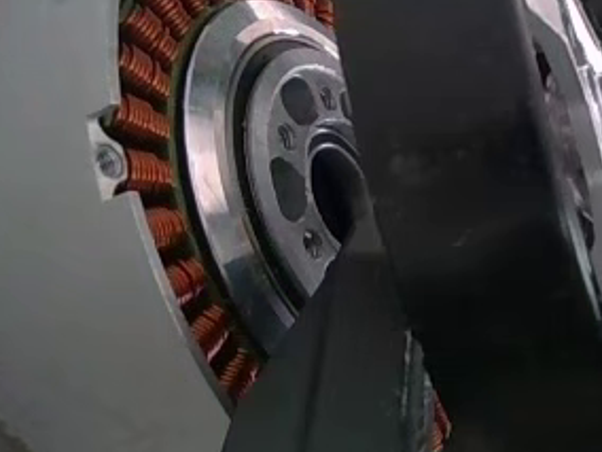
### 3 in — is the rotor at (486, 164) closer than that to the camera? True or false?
True.

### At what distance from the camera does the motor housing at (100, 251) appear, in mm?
90

